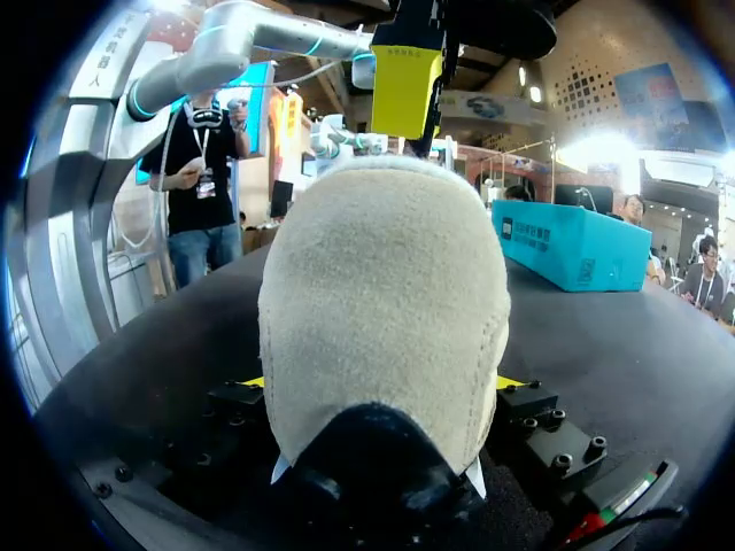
### Determine whether point (199, 264) is positioned at a distance of less than 62 cm from the camera. Answer yes or no.
no

### Determine whether point (472, 98) is positioned at a distance of less than 930 cm from the camera. Answer yes or no.
yes

### Determine whether point (214, 181) is positioned at a distance of less than 60 cm from the camera. Answer yes or no.
no

